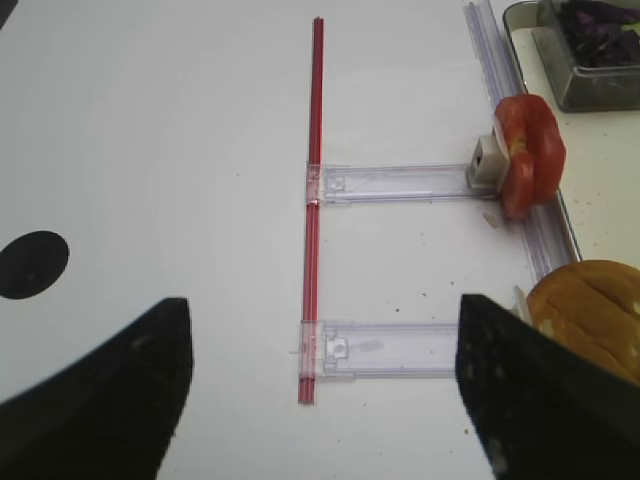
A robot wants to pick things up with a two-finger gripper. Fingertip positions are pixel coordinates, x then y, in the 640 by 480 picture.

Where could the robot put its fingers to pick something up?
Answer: [[453, 150], [575, 162]]

